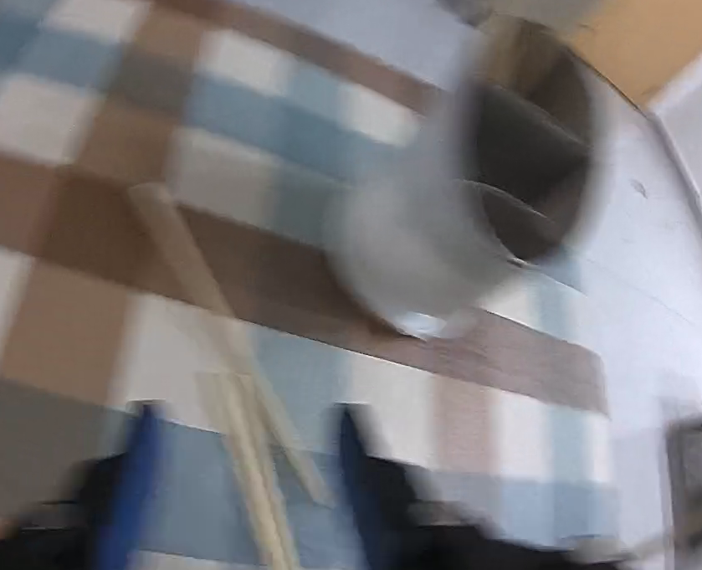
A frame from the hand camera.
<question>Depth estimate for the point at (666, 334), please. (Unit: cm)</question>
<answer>It's about 147.8 cm away.</answer>
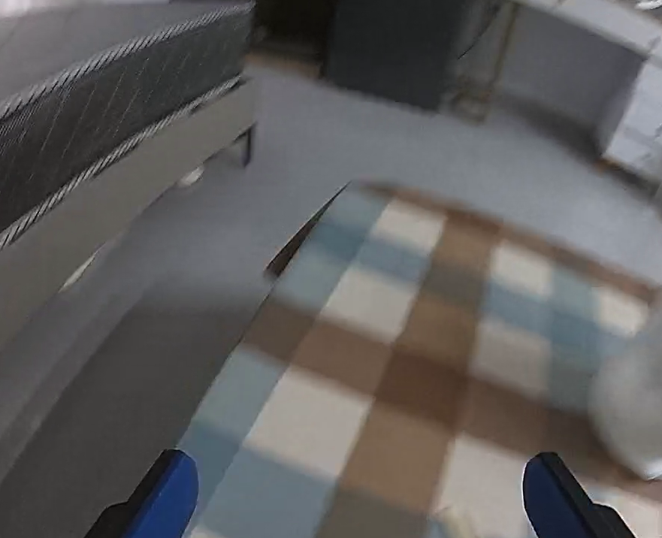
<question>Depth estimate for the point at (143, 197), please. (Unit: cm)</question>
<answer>It's about 81.7 cm away.</answer>
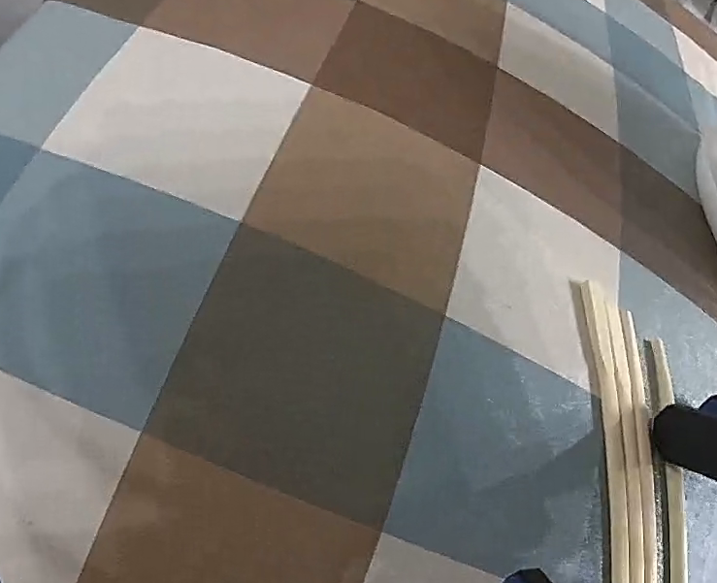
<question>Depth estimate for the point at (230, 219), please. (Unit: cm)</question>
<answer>It's about 16.2 cm away.</answer>
